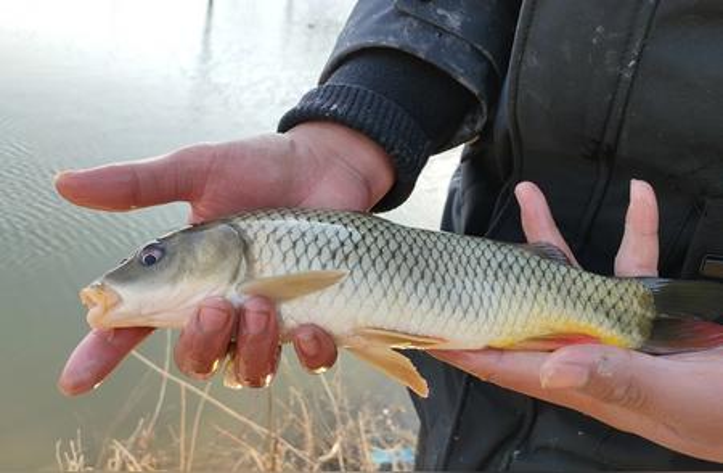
(1) Let me know the depth of the spot at (359, 269).
Solution: 63.9 cm
(2) Along the viewing direction, how far away is the spot at (592, 15)?
Solution: 64.4 cm
(3) How far away does the spot at (449, 16) sit from the point where this was shot?
Solution: 70.1 cm
(4) Looking at this photo, what's the depth of the black knit cuff?
Solution: 68.8 cm
(5) What is the depth value of the spot at (441, 18)?
Solution: 69.9 cm
